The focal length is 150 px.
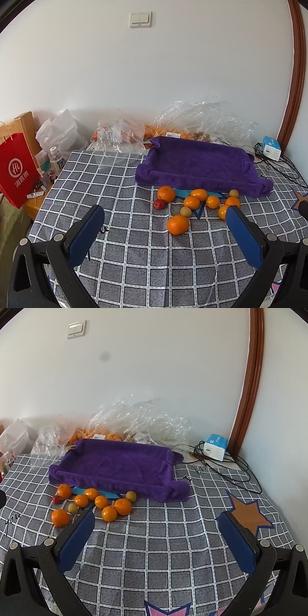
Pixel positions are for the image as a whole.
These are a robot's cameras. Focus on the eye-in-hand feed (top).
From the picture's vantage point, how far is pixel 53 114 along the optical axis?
0.644 meters

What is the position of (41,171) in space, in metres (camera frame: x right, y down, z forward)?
(-0.536, 0.070, 0.538)

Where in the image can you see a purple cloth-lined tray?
[201,161]

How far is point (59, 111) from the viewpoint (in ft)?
2.087

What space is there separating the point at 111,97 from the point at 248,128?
0.602 metres

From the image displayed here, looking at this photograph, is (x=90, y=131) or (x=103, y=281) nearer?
(x=103, y=281)

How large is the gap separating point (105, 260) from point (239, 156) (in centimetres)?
52.5

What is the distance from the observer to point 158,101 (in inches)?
23.62

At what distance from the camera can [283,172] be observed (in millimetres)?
425

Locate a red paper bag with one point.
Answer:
(11, 165)

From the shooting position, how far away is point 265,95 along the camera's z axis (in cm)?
51.9

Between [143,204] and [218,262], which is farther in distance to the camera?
[143,204]

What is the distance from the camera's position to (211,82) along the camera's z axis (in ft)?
1.753

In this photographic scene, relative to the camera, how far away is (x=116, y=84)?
0.570 m

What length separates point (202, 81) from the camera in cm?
53.6

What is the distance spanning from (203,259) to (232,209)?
0.182 meters

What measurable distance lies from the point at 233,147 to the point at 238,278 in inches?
17.55

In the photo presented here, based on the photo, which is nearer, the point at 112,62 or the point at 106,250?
the point at 106,250

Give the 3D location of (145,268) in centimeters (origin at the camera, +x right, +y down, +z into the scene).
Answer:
(-2.0, 19.4, 19.2)
